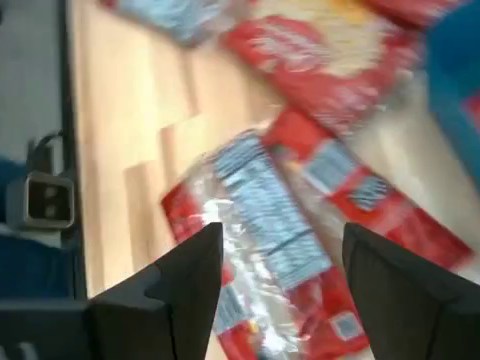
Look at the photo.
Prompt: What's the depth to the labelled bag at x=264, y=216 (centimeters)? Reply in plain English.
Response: I'd estimate 26.4 centimetres.

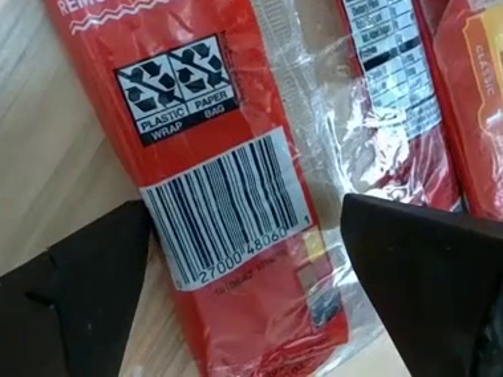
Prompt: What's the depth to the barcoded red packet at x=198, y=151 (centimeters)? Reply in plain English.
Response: I'd estimate 9.8 centimetres.

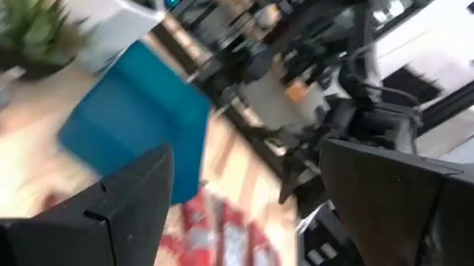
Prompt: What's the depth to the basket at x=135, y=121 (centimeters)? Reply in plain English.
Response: I'd estimate 50.9 centimetres.

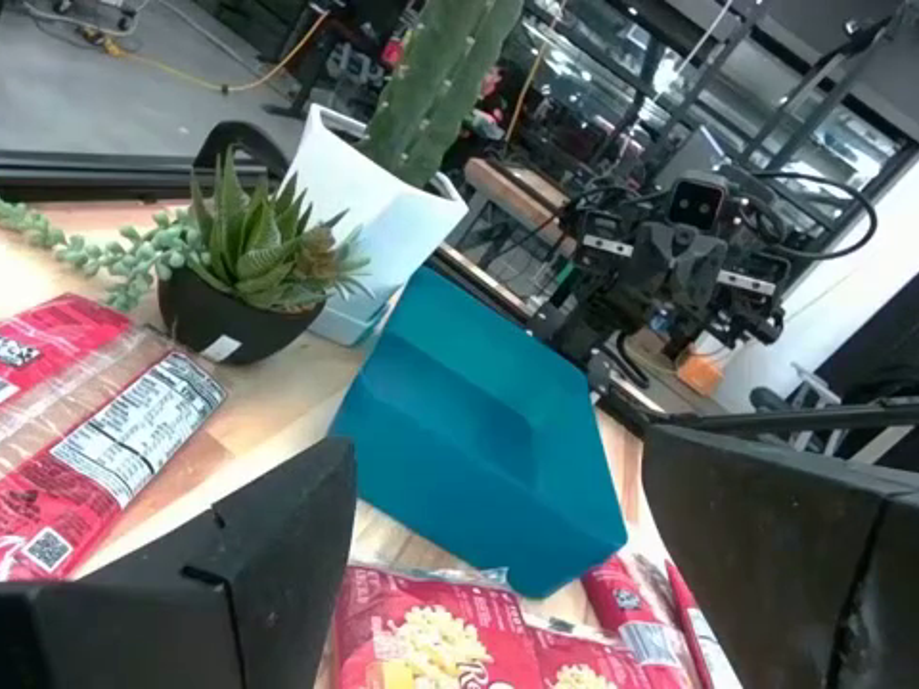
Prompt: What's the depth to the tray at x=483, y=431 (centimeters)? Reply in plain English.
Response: I'd estimate 50.6 centimetres.

